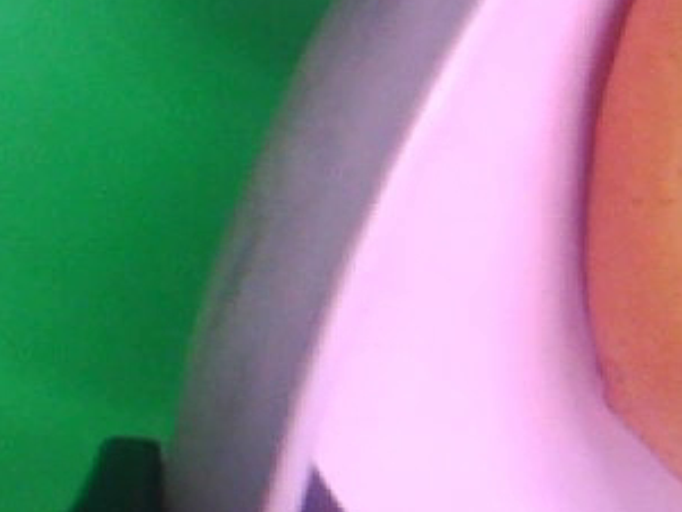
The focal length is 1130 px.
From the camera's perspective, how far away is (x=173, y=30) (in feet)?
0.827

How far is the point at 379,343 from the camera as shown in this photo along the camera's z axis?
0.446 feet

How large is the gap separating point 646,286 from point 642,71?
27 millimetres

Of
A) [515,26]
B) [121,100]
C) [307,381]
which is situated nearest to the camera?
[307,381]

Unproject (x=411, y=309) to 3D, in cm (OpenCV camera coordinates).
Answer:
(0.8, 0.6, 13.8)

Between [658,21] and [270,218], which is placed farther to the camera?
[658,21]

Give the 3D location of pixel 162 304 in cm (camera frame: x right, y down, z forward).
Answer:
(-4.2, 1.2, 26.3)

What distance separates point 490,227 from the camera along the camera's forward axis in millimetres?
145

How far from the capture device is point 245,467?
3.63 inches

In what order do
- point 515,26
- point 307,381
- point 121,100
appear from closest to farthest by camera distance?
point 307,381
point 515,26
point 121,100

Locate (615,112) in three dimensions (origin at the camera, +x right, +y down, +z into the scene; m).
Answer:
(0.035, -0.018, 0.150)

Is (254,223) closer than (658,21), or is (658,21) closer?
(254,223)

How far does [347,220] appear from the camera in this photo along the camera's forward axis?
92mm

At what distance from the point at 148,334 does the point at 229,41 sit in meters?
0.072

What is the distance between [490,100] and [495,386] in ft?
0.126

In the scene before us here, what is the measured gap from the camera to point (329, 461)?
132 mm

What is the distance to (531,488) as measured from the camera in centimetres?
16.3

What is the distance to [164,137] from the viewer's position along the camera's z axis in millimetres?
256

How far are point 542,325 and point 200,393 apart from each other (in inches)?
2.71

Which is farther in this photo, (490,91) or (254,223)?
(490,91)

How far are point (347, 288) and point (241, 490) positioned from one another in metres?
0.019

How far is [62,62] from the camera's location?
9.19 inches
